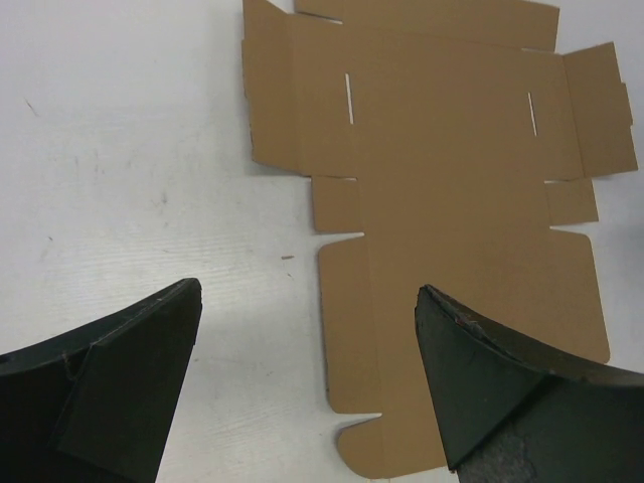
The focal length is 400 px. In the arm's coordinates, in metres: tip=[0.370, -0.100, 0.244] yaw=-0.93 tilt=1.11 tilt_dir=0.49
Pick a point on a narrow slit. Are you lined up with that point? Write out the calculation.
Narrow slit: at (347, 79)
Spot straight below the gripper: (241, 311)
Gap right in the picture ≈ 0.100 m
Gap up in the picture ≈ 0.253 m
Picture right, in the arm's axes = (cos(yaw), sin(yaw)) = (cos(-0.93), sin(-0.93)) = (0.598, -0.802)
Picture up, in the arm's axes = (-sin(yaw), cos(yaw)) = (0.802, 0.598)
Move = gap right × picture right + gap up × picture up = 0.100 × (0.598, -0.802) + 0.253 × (0.802, 0.598) = (0.263, 0.071) m
Goal = tip + move = (0.370, -0.100) + (0.263, 0.071) = (0.633, -0.029) m
Distance to move = √(0.263² + 0.071²) = 0.272 m
Lined up (within 0.02 m)? 0.272 ≥ 0.02, so no
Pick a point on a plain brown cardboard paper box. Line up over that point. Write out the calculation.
Plain brown cardboard paper box: at (464, 115)
Spot straight below the gripper: (241, 311)
Gap right in the picture ≈ 0.250 m
Gap up in the picture ≈ 0.239 m
Picture right, in the arm's axes = (cos(yaw), sin(yaw)) = (cos(-0.93), sin(-0.93)) = (0.598, -0.802)
Picture up, in the arm's axes = (-sin(yaw), cos(yaw)) = (0.802, 0.598)
Move = gap right × picture right + gap up × picture up = 0.250 × (0.598, -0.802) + 0.239 × (0.802, 0.598) = (0.341, -0.058) m
Goal = tip + move = (0.370, -0.100) + (0.341, -0.058) = (0.711, -0.158) m
Distance to move = √(0.341² + (-0.058)²) = 0.346 m
Lined up before moving (within 0.02 m)? 0.346 ≥ 0.02, so no
